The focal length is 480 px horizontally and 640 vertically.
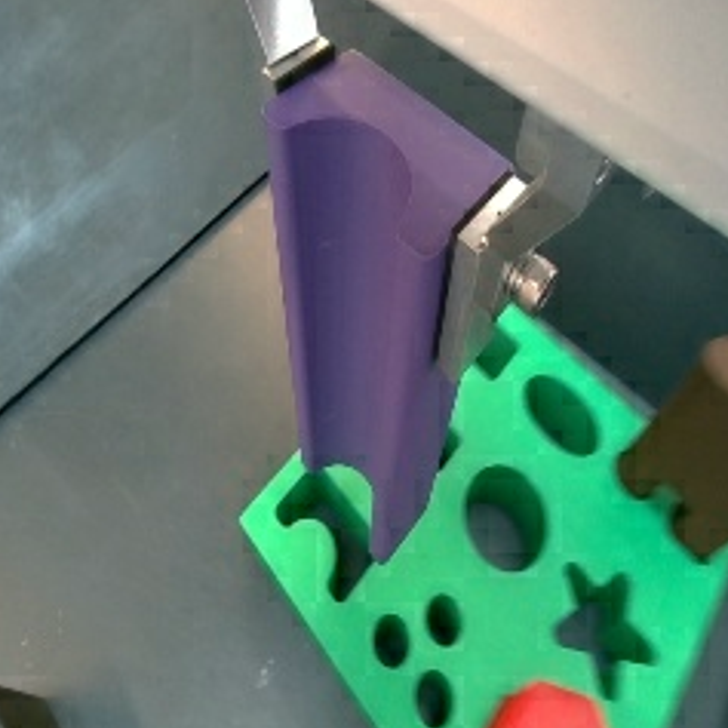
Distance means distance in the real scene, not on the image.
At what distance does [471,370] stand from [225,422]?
19.5cm

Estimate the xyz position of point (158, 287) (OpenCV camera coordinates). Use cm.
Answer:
(-19.0, -5.3, 43.8)

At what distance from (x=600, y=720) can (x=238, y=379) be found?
301 millimetres

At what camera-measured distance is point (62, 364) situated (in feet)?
1.32

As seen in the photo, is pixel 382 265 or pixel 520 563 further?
pixel 520 563

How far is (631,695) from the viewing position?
0.26m

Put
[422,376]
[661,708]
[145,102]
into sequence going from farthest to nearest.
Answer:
[145,102] > [661,708] > [422,376]

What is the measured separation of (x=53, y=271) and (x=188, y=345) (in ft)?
0.39

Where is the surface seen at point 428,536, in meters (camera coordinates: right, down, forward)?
(0.040, 0.080, 0.298)

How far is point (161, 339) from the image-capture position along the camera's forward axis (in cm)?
41.5

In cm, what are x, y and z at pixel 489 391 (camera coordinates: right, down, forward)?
(8.9, 1.5, 34.1)

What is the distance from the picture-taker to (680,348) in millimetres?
371

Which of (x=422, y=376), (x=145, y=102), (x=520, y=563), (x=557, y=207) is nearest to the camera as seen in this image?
(x=557, y=207)

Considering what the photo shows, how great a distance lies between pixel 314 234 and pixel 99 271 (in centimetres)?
34.7

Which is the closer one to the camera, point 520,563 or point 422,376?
point 422,376

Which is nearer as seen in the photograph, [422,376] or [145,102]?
[422,376]

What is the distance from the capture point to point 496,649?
27.1 centimetres

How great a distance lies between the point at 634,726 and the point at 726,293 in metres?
0.23

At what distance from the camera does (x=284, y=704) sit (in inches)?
11.90

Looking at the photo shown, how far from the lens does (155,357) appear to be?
40.7cm

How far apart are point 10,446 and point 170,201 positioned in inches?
8.06

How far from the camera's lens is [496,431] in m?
0.33

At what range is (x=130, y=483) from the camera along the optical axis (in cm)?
36.1
